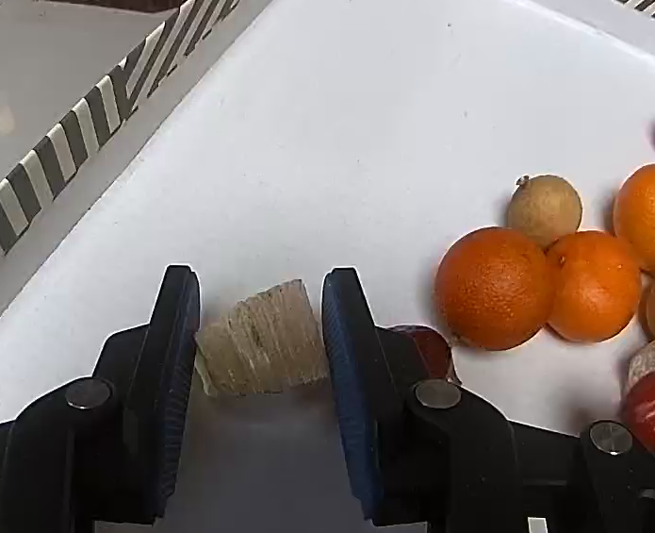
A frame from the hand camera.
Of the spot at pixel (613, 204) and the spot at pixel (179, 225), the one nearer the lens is the spot at pixel (179, 225).
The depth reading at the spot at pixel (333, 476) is 13cm.
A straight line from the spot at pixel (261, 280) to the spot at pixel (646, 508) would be 11cm long.
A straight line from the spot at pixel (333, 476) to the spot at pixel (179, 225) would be 8cm long.
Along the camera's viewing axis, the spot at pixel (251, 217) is 17cm out.
